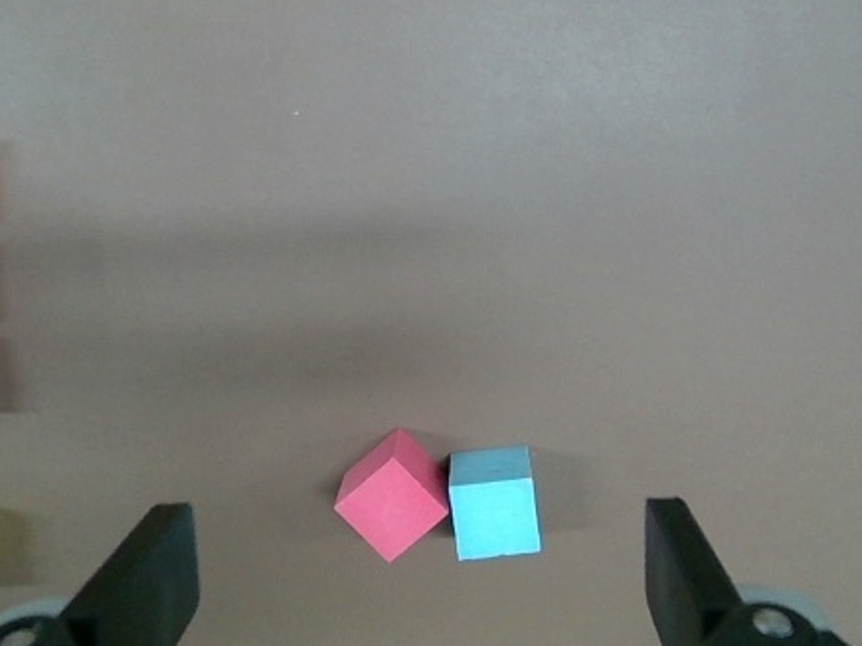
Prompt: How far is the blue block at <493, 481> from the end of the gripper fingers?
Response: roughly 414 mm

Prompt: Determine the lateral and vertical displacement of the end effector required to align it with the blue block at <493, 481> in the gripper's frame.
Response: right by 29 mm / down by 167 mm

